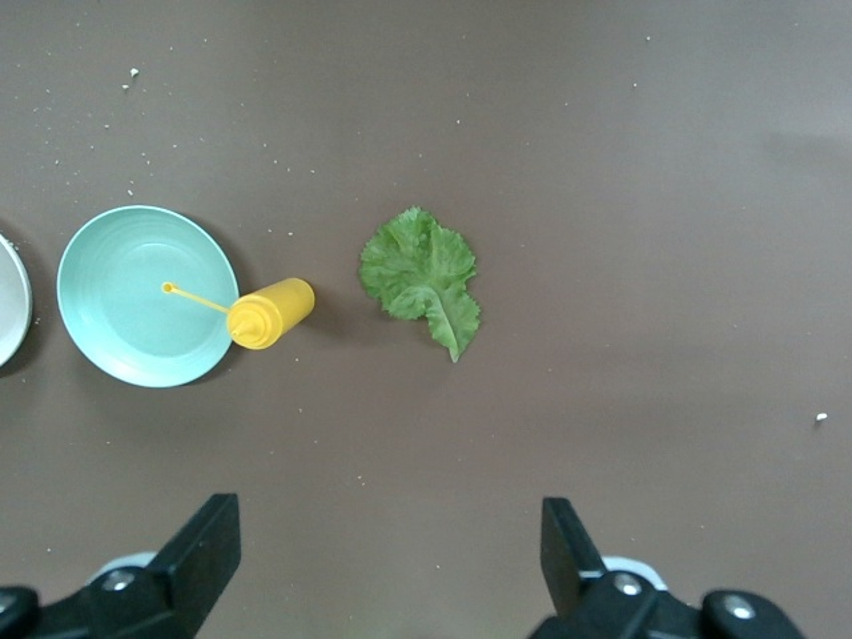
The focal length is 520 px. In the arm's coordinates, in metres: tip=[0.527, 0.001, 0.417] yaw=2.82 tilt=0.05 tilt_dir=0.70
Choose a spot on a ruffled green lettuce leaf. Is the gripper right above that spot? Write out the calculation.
Ruffled green lettuce leaf: at (424, 278)
Going straight down, the gripper lands at: (425, 317)
Offset right in the picture ≈ -0.001 m
Offset up in the picture ≈ 0.044 m
Picture right, in the arm's axes = (cos(yaw), sin(yaw)) = (cos(2.82), sin(2.82)) = (-0.949, 0.316)
Picture up, in the arm's axes = (-sin(yaw), cos(yaw)) = (-0.316, -0.949)
Move = offset right · picture right + offset up · picture up = -0.001 · (-0.949, 0.316) + 0.044 · (-0.316, -0.949) = (-0.013, -0.042) m
New position = tip + move = (0.527, 0.001) + (-0.013, -0.042) = (0.514, -0.041) m
Length of the move = √((-0.013)² + (-0.042)²) = 0.044 m
Lined up (within 0.02 m)? 0.044 ≥ 0.02, so no
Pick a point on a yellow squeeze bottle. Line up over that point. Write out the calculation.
Yellow squeeze bottle: at (266, 314)
Going straight down, the gripper lands at: (425, 317)
Offset right in the picture ≈ -0.129 m
Offset up in the picture ≈ 0.024 m
Picture right, in the arm's axes = (cos(yaw), sin(yaw)) = (cos(2.82), sin(2.82)) = (-0.949, 0.316)
Picture up, in the arm's axes = (-sin(yaw), cos(yaw)) = (-0.316, -0.949)
Move = offset right · picture right + offset up · picture up = -0.129 · (-0.949, 0.316) + 0.024 · (-0.316, -0.949) = (0.115, -0.064) m
New position = tip + move = (0.527, 0.001) + (0.115, -0.064) = (0.642, -0.063) m
Length of the move = √(0.115² + (-0.064)²) = 0.132 m
Lined up to begin with (within 0.02 m)? 0.132 ≥ 0.02, so no
